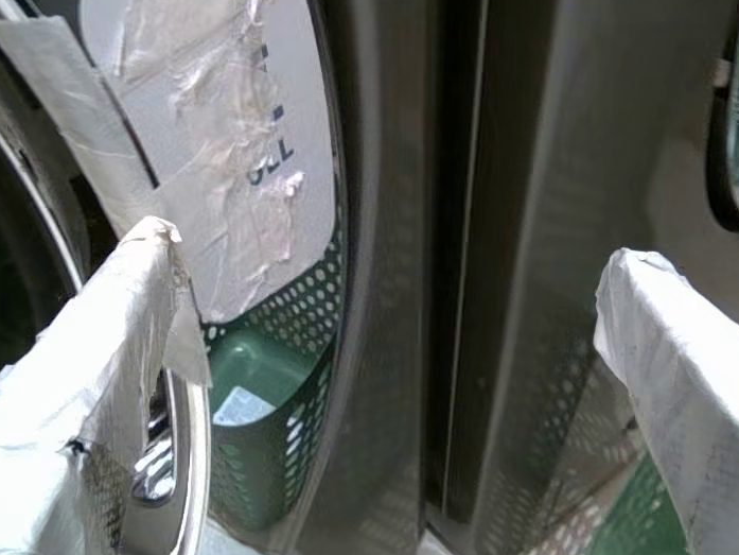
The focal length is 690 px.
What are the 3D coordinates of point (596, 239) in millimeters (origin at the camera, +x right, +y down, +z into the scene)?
(115, -19, 357)

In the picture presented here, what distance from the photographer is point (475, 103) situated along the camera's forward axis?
26.2 cm

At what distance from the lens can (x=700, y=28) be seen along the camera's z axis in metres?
0.28

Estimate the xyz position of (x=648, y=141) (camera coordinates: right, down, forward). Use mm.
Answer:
(127, -62, 323)

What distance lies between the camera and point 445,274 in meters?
0.33

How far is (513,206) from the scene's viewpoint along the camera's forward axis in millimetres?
301

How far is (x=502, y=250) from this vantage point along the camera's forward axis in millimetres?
319

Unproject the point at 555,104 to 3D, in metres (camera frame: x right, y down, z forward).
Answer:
(0.070, -0.066, 0.269)

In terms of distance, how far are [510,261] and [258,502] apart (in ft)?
0.51

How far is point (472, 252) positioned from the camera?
0.32m

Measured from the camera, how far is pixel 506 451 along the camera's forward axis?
1.545 feet

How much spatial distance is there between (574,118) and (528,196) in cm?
3.7

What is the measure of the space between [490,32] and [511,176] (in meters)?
0.07

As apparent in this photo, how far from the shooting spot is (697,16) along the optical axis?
0.28 meters

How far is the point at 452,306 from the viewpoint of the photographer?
34.6cm
